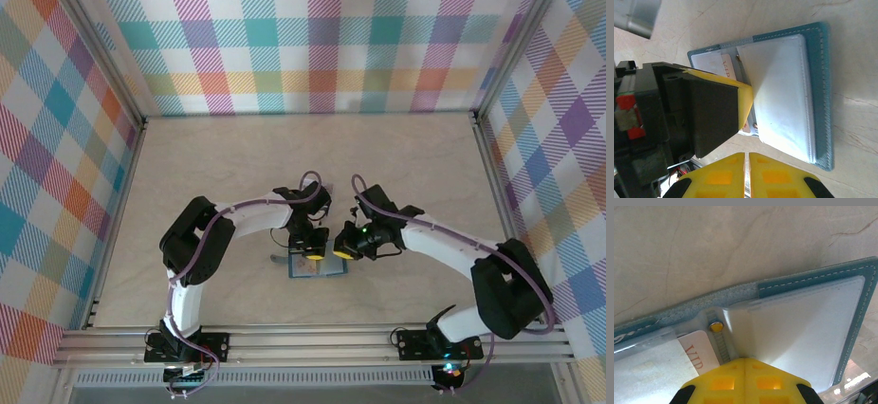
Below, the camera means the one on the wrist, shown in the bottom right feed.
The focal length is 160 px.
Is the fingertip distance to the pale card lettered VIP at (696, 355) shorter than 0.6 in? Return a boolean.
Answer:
False
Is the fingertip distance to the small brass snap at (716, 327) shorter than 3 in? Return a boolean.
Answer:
True
